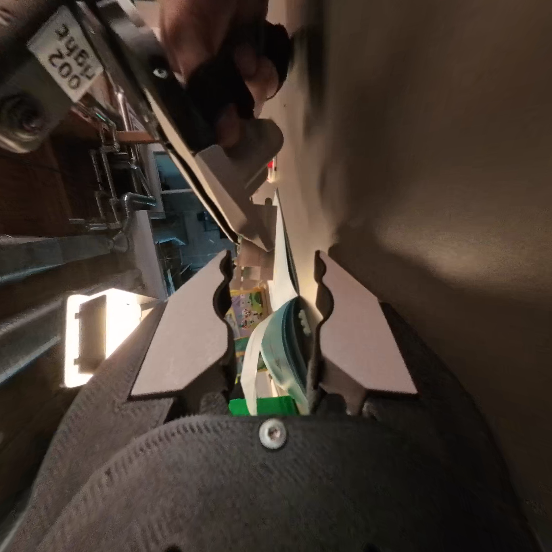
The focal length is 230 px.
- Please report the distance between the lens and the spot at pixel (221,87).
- 12cm
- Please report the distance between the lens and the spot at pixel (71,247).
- 293cm
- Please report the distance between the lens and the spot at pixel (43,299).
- 278cm
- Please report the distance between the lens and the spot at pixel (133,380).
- 6cm
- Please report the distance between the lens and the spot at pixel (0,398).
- 219cm
